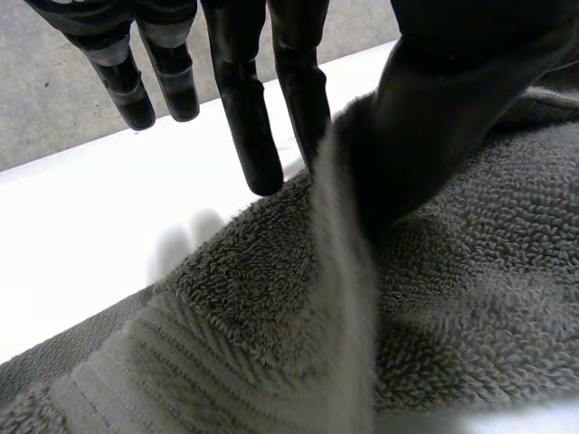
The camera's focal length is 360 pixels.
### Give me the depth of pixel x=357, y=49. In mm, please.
Roughly 730 mm from the viewpoint.

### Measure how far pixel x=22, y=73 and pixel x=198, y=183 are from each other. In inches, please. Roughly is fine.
Roughly 15 in in a straight line.

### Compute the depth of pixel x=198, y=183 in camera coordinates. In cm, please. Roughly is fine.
39 cm from the camera.

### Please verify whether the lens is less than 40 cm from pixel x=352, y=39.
no

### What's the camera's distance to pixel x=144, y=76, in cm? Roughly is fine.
Close to 60 cm.

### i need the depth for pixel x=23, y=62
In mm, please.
Pixel x=23, y=62 sits about 529 mm away.

